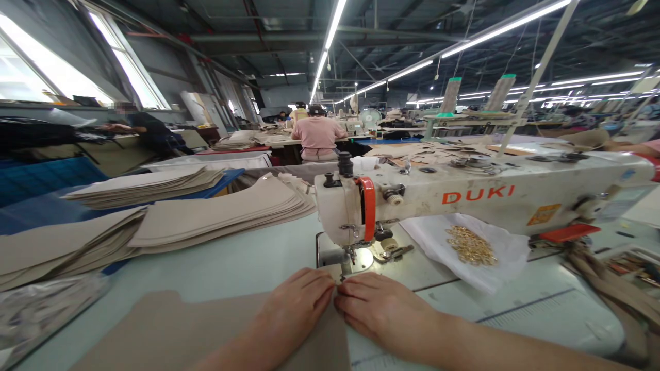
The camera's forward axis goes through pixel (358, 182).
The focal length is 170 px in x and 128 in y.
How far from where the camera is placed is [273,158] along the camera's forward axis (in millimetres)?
1562

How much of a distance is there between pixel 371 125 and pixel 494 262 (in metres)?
2.407

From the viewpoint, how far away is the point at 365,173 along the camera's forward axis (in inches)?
8.54

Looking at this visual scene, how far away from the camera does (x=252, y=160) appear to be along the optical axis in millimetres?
1174

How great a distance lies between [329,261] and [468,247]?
0.874 feet

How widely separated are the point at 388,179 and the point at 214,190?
666mm

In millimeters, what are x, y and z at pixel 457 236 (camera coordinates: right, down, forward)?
(210, 153, 353)

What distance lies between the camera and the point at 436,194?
0.658ft

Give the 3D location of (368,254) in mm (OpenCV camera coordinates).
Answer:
(19, 180, 313)

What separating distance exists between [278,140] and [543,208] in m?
1.974

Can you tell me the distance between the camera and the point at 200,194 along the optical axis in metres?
0.557

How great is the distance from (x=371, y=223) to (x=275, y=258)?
26.6cm

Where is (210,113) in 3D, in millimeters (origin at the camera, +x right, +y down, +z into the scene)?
(-4153, -2565, 4643)

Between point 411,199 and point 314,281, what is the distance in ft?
0.618

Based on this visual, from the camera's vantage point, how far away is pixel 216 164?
111.0 cm

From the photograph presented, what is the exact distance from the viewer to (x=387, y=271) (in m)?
0.281

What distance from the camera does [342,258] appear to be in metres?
0.306

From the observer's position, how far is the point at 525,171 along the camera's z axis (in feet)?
0.728
